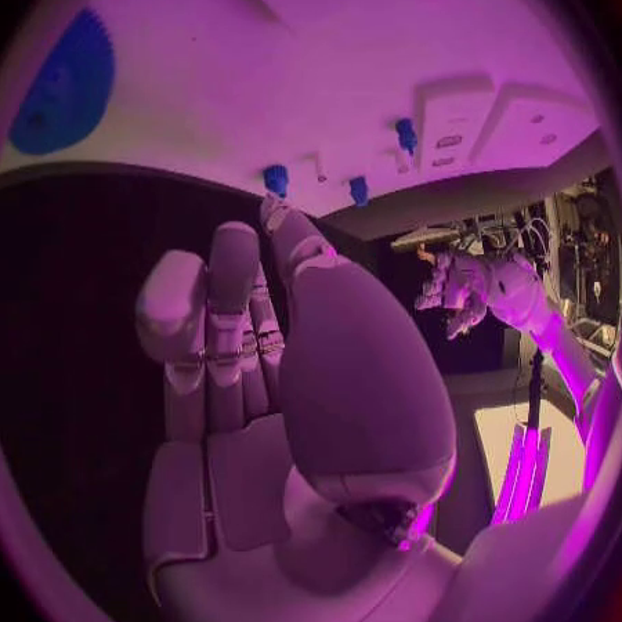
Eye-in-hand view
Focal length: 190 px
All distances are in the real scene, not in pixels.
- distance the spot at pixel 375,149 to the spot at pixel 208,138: 13.8 cm
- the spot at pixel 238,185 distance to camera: 14.8 cm
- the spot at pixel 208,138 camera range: 8.4 cm
